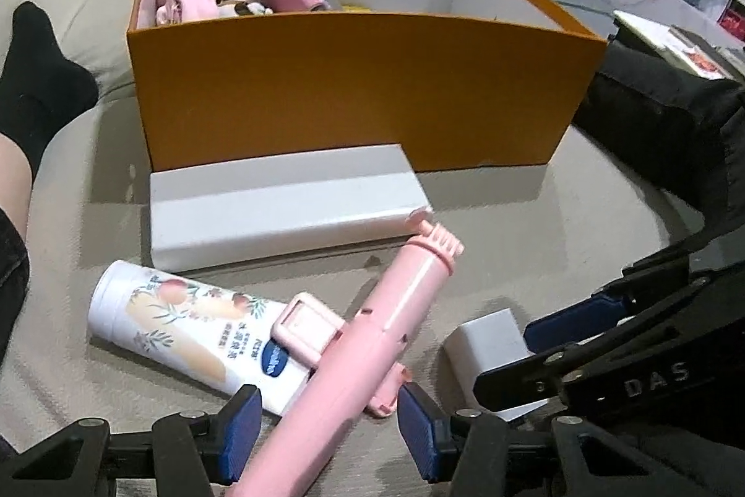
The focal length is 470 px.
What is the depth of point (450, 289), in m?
0.26
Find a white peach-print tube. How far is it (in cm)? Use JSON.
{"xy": [168, 322], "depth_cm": 20.7}
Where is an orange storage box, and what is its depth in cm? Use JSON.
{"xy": [359, 82], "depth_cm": 23.4}
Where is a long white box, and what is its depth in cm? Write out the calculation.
Pixel: (279, 205)
Endpoints: (151, 225), (420, 184)
Size in the image = sqrt((420 - 151)^2 + (225 - 184)^2) = 272 px
True size: about 15.2 cm
Depth = focal length * true size / size in the image = 470 * 15.2 / 272 = 26.3 cm
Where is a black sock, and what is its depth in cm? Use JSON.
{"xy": [33, 70], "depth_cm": 33.1}
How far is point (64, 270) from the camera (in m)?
0.25
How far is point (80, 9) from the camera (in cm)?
52.6
